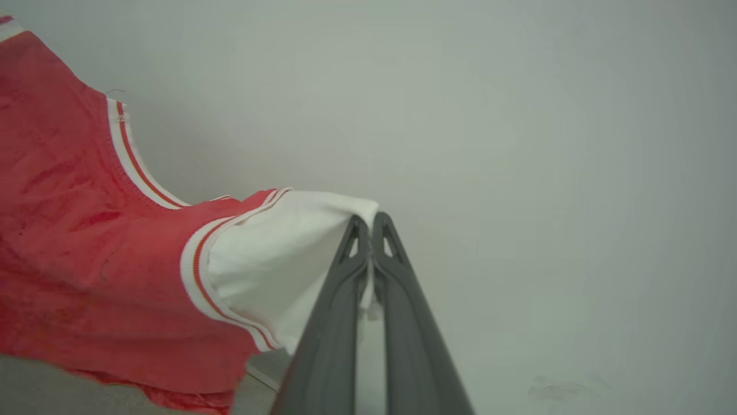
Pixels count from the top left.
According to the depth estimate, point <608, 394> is 38.4 centimetres from the camera.
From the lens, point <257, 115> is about 32.5 centimetres away.
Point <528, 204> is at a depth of 29.7 centimetres.
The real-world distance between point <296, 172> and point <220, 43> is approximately 16.0 centimetres.
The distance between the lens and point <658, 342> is 32.9 centimetres.
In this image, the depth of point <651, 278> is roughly 29.9 centimetres.
